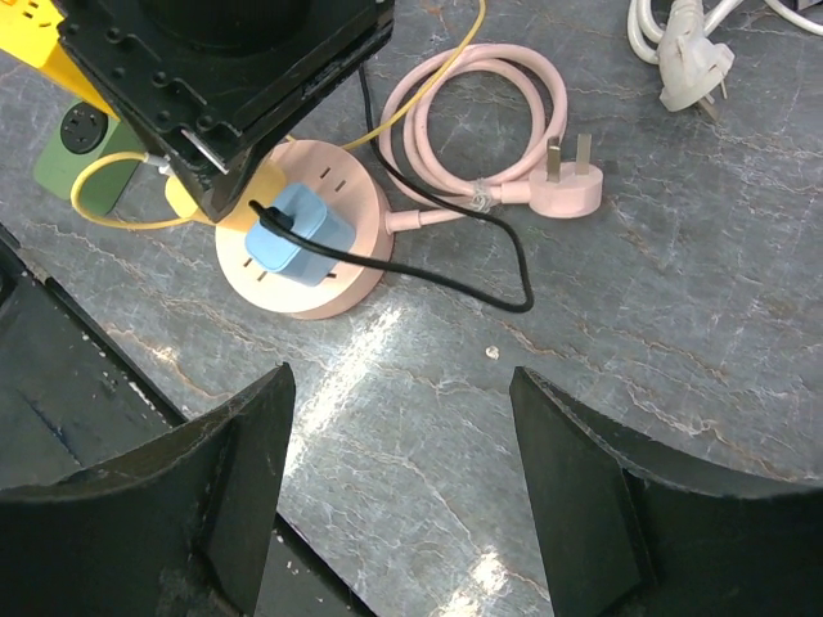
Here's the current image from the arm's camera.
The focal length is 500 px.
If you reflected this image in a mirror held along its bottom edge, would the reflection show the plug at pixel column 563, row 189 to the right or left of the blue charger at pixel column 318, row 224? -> Right
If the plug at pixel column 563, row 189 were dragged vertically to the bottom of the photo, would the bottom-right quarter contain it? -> Yes
